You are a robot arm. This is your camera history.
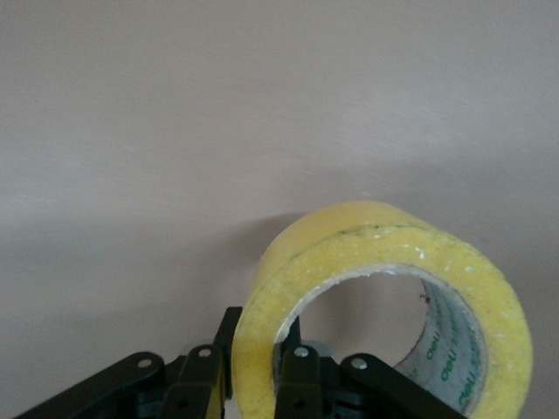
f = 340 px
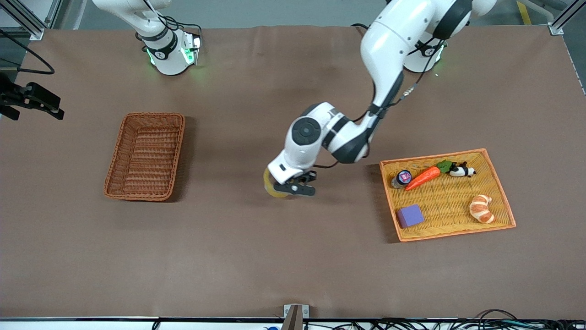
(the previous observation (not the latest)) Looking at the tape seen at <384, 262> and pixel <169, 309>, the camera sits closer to the tape seen at <384, 262>.
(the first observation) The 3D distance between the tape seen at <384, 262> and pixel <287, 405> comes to 55 mm.
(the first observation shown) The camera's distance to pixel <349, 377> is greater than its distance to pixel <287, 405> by 21 mm.
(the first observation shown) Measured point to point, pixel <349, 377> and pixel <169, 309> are 146 mm apart.
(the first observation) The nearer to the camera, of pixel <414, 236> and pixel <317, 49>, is pixel <414, 236>.
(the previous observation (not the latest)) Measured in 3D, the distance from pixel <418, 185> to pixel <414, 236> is 130 mm.
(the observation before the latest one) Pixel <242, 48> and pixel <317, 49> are 48 mm apart.
